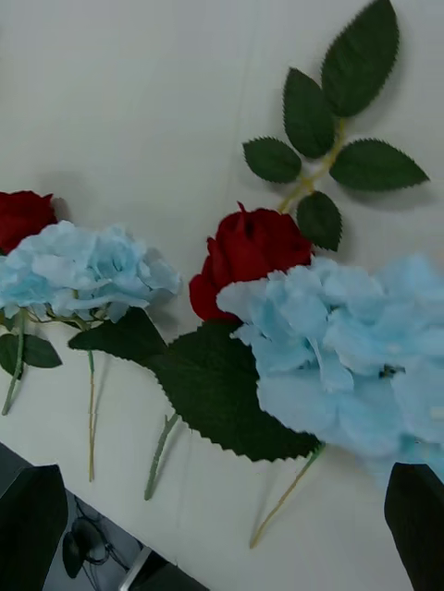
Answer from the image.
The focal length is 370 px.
Is the surface at x=264, y=432 less than 11 centimeters from the camera? Format: JSON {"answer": false}
What's the distance to the broad serrated leaf at x=223, y=393 from the camera position (centimetres)? Format: JSON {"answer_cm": 19.0}
How far does the surface at x=25, y=300 lie from the point of view of this shot (centimetres)? Format: JSON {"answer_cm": 30.0}
How far are the broad serrated leaf at x=223, y=393 and the surface at x=259, y=168 from each other (centimetres)? Format: JSON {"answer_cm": 15.9}
